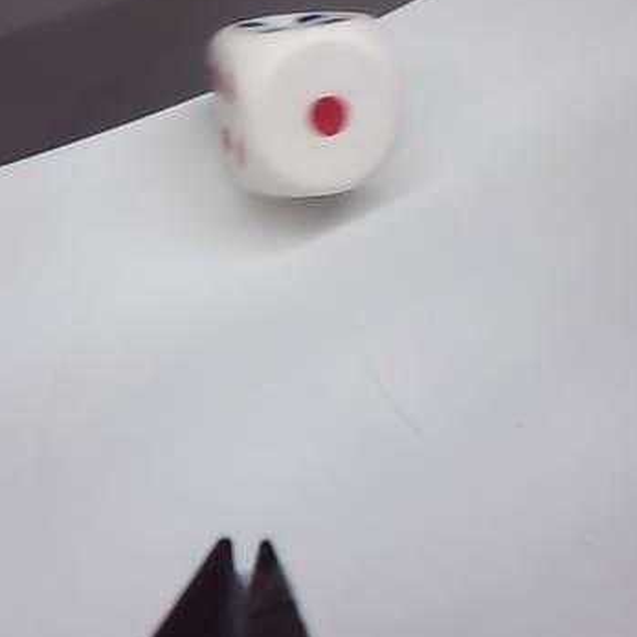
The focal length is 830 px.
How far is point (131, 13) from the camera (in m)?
0.94
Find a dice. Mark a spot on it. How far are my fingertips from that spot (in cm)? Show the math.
Where the fingertips would meet: at (240, 573), depth ≈ 9.5 cm
Dice: at (303, 81), depth ≈ 40.6 cm
Ahead = object depth - fingertip depth = 40.6 - 9.5 = 31.1 cm
Right of the fingertips ≈ 0.0 cm
Down from the fingertips ≈ -11.5 cm
Total distance = √(ahead² + right² + down²) = √(31.1² + 0.0² + (-11.5)²) = 33.2 cm
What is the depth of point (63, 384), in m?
0.40
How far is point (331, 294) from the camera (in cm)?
44.9
